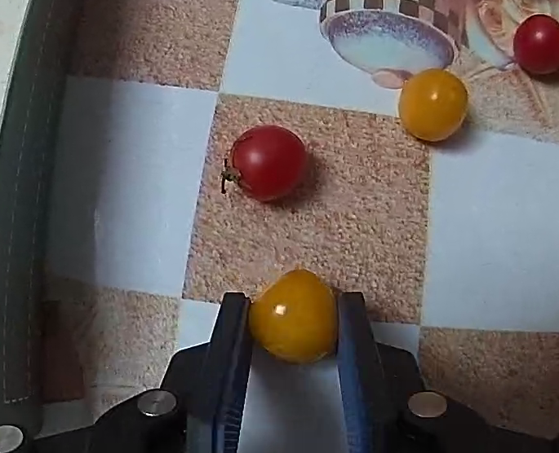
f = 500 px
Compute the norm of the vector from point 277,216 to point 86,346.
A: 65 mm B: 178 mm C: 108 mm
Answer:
A: 65 mm
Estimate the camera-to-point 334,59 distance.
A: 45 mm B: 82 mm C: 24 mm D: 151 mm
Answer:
D: 151 mm
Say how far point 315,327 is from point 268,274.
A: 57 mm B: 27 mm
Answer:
B: 27 mm
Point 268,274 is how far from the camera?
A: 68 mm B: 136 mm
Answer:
B: 136 mm
